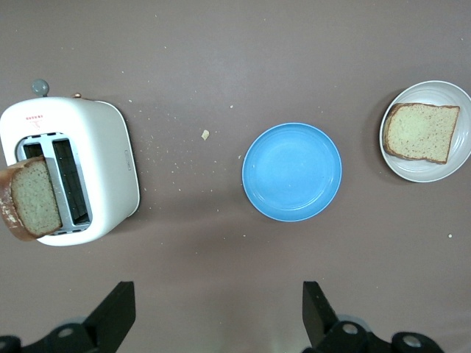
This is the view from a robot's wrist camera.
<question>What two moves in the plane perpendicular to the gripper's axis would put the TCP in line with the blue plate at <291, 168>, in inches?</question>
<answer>Right by 4.7 inches / up by 1.9 inches</answer>
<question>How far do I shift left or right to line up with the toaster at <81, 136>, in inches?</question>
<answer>Left by 8.4 inches</answer>
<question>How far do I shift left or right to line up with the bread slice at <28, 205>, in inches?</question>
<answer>Left by 10.4 inches</answer>
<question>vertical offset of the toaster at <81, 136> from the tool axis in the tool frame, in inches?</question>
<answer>Up by 4.0 inches</answer>
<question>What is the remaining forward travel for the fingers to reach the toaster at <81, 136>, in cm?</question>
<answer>24.9 centimetres</answer>
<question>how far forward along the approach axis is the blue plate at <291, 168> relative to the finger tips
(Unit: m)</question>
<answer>0.420 metres</answer>
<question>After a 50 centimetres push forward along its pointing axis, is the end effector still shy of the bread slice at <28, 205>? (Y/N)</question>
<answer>N</answer>
